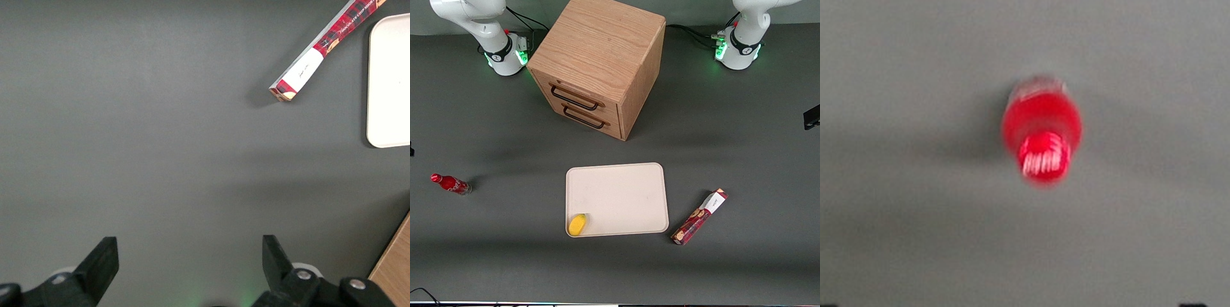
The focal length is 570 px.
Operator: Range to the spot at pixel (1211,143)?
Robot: Approx. 46.7 centimeters.
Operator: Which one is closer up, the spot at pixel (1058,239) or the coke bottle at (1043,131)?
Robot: The coke bottle at (1043,131).
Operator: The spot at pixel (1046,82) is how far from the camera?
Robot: Approx. 44.1 centimeters.
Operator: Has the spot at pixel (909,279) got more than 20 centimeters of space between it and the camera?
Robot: Yes.
